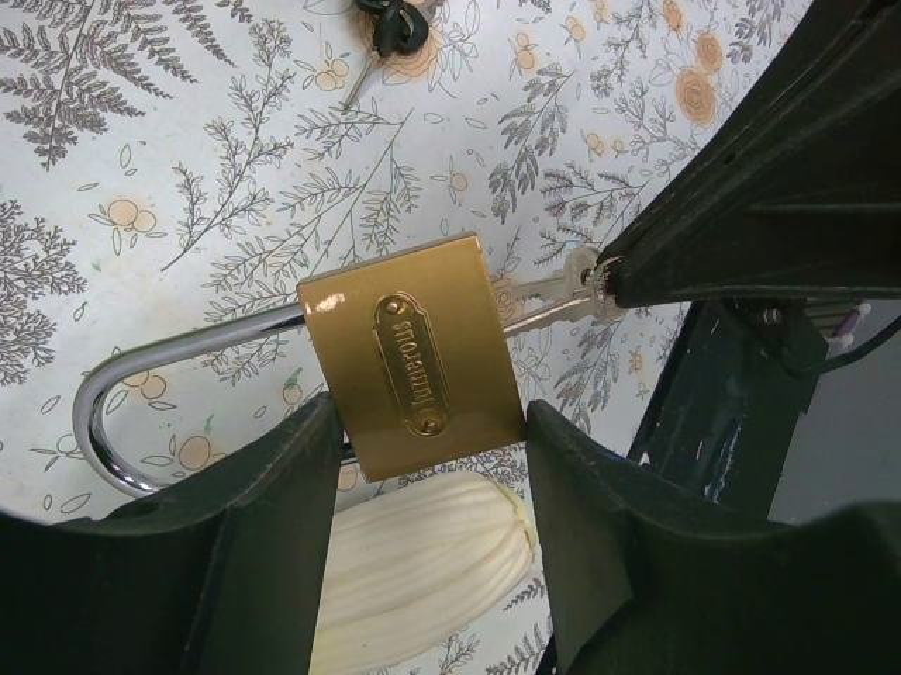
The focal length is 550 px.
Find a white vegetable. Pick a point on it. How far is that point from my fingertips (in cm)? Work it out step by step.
Where the fingertips would meet: pixel (434, 409), depth ≈ 14.9 cm
White vegetable: pixel (424, 556), depth ≈ 20.3 cm
Ahead = object depth − fingertip depth = 20.3 − 14.9 = 5.4 cm
Right of the fingertips ≈ -0.4 cm
Down from the fingertips ≈ 6.1 cm
Straight-line distance = √(ahead² + right² + down²) = √(5.4² + (-0.4)² + 6.1²) = 8.2 cm
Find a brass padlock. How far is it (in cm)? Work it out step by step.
Position in the image: (404, 324)
Edge pixels: (385, 257), (443, 461)
Size in pixels = √((443 − 385)² + (461 − 257)²) = 212 px
Actual size ≈ 5.5 cm
Depth = focal length × actual size ÷ size in pixels = 550 × 5.5 ÷ 212 = 14.3 cm
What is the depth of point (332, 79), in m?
0.248
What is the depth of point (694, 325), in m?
0.351
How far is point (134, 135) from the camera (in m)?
0.209
